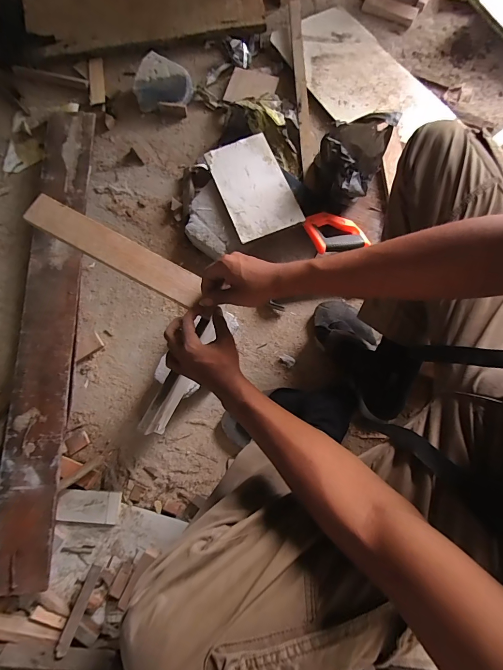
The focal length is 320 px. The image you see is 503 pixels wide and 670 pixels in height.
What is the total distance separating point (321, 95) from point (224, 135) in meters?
0.286

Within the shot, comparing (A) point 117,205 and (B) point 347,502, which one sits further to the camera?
(A) point 117,205

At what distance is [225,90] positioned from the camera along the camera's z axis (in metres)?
0.884

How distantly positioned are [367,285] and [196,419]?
1.542 ft

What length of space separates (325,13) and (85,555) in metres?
1.485

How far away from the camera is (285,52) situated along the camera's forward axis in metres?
0.889

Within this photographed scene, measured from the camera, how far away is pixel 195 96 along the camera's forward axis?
87.4 cm

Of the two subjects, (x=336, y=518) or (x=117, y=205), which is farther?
(x=117, y=205)

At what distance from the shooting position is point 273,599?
29.5cm

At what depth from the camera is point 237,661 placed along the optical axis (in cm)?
26.7

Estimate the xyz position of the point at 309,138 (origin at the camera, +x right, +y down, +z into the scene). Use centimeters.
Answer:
(15.0, -50.5, 83.1)

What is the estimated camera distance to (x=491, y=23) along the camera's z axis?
34.64 inches

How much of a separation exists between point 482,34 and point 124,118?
0.998m

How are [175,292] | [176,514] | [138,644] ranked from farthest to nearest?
[176,514], [175,292], [138,644]

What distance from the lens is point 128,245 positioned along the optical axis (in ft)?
1.706

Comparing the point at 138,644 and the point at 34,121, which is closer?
the point at 138,644

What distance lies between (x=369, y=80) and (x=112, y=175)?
0.728 metres

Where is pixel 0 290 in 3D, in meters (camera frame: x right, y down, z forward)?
(-0.597, -0.107, 0.770)

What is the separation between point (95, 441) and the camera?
686 millimetres

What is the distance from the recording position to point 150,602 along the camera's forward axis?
0.975 ft

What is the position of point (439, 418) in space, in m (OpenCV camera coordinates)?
(0.223, 0.099, 0.382)

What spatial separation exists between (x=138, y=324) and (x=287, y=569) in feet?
1.899

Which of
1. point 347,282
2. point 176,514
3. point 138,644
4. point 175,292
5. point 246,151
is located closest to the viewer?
point 138,644
